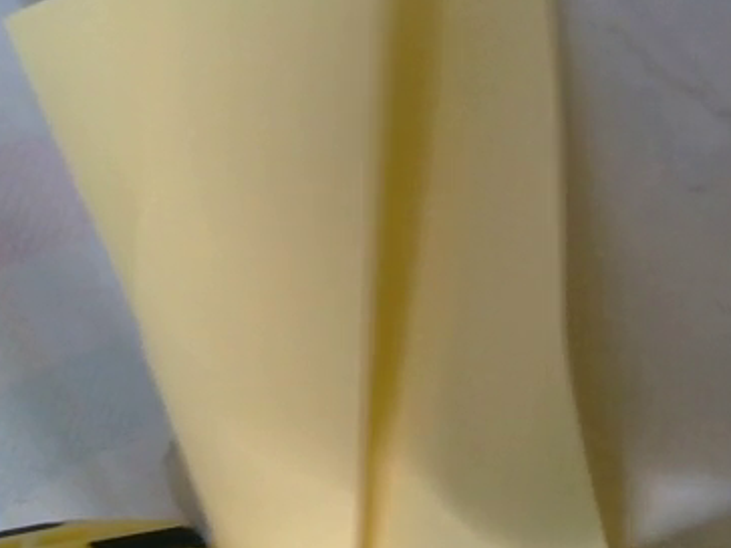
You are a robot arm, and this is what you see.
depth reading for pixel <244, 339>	11.9 cm
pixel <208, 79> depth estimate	10.6 cm
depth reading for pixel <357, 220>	9.4 cm
